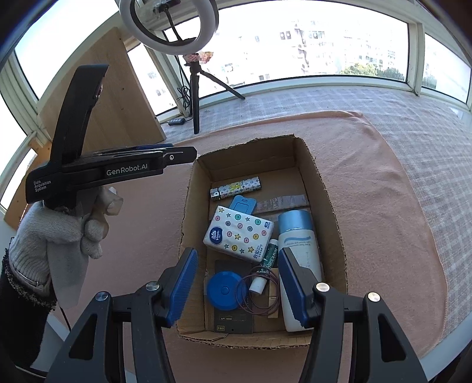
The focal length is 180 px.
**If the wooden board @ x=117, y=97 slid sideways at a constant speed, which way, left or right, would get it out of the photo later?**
Right.

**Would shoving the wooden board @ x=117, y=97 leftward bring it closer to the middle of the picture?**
No.

